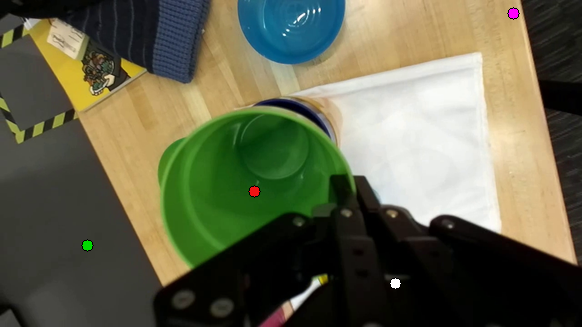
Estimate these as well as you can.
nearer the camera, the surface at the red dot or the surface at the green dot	The surface at the red dot
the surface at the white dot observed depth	3.7 inches
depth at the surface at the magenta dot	14.5 inches
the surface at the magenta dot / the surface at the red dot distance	13.8 inches
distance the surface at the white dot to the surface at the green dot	87.0 inches
